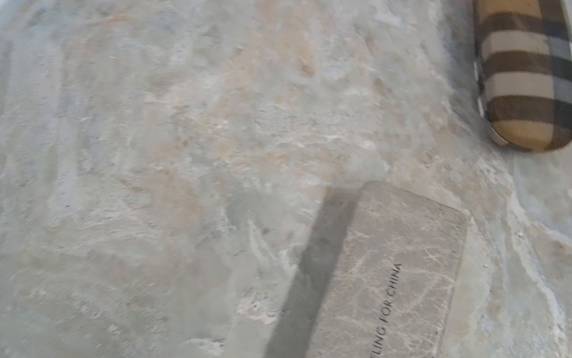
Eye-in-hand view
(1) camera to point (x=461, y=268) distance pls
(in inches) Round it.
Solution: 11
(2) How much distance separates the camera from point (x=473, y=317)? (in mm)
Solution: 257
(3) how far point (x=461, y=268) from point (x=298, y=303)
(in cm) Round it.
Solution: 11
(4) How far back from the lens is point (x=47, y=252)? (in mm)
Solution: 275
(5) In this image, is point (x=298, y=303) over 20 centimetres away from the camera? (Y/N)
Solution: Y.
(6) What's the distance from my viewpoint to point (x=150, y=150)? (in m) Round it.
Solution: 0.30
